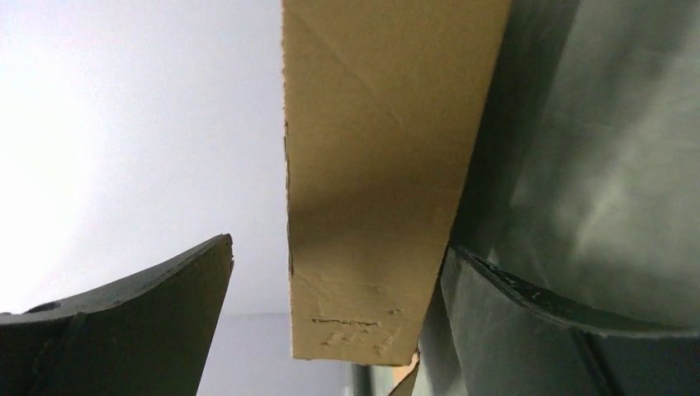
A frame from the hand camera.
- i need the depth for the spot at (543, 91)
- 10.8 cm
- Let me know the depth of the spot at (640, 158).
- 7.6 cm
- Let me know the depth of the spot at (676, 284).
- 6.8 cm
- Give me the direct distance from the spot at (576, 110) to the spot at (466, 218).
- 7.3 cm
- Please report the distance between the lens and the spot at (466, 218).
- 16.0 cm
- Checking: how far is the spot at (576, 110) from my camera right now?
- 9.4 cm
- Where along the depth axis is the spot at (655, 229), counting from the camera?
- 7.2 cm
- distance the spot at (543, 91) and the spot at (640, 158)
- 4.0 cm
